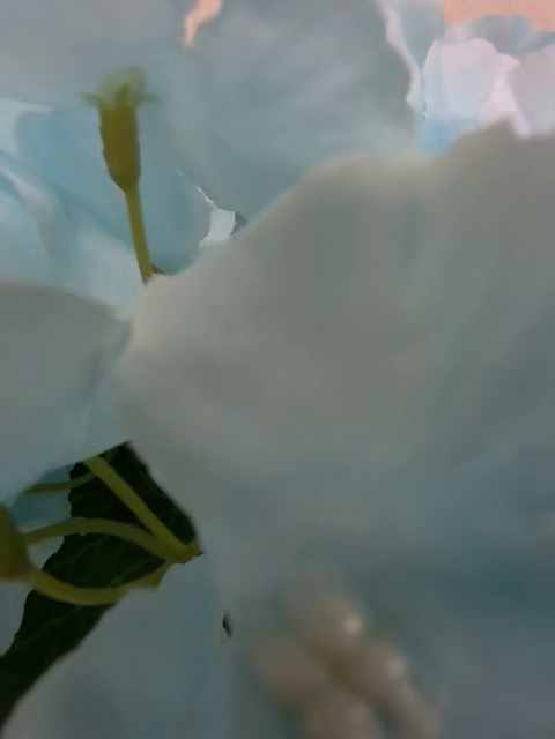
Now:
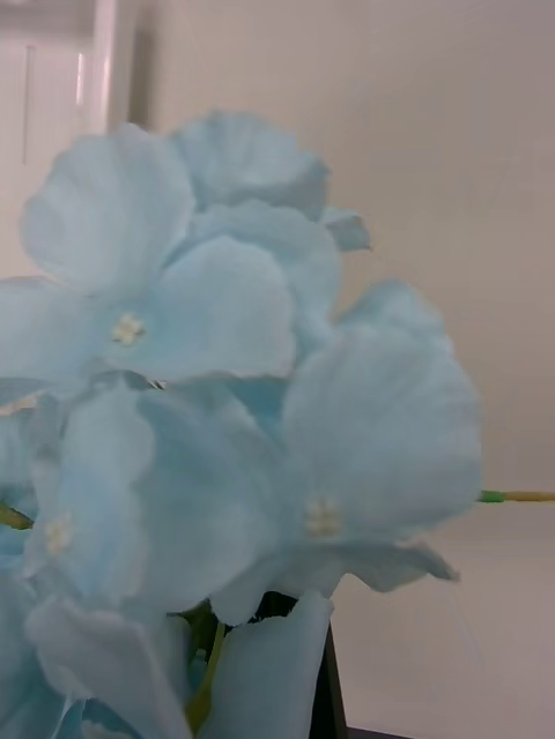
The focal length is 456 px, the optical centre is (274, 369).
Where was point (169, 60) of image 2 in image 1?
out of view
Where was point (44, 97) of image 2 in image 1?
out of view
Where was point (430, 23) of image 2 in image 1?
out of view
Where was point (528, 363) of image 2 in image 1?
out of view
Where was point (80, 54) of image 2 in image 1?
out of view
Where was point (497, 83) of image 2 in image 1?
out of view
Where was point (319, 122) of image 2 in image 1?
out of view
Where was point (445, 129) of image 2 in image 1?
out of view
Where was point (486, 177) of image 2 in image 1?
out of view
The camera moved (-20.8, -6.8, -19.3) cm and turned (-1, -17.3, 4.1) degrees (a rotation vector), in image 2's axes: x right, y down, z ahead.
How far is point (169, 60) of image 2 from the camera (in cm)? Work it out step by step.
Same point in image 1: out of view, so can't triangulate
Estimated depth ≈ 29.6 cm
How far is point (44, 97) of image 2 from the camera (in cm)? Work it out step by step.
Same point in image 1: out of view, so can't triangulate
Estimated depth ≈ 29.8 cm
